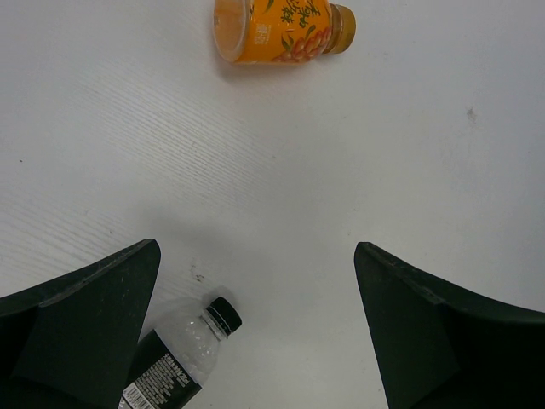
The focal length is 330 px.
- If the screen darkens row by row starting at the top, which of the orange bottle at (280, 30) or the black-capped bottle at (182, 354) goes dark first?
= the orange bottle
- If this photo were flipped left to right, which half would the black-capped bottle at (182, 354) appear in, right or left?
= right
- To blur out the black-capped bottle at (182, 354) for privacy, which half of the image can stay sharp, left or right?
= right
